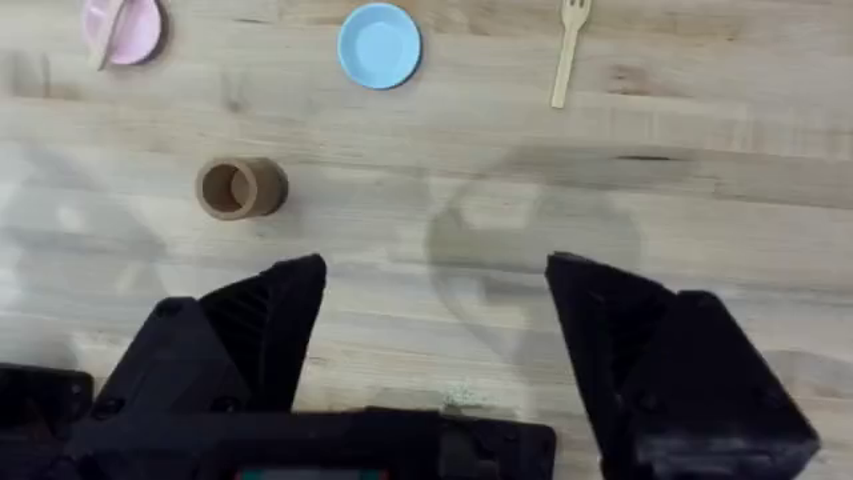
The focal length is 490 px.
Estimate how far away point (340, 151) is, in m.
0.485
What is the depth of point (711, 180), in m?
0.464
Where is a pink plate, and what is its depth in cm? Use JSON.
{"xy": [135, 40], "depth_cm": 48.2}
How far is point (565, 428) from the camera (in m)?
0.498
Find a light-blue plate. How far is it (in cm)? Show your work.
Position in the image: (380, 35)
Opposite edges: (339, 46), (420, 46)
Span in the image = 420 - 339 = 81 px
Actual span ≈ 7.7 cm
Distance = focal length × actual span / span in the image = 490 × 7.7 / 81 = 46.6 cm
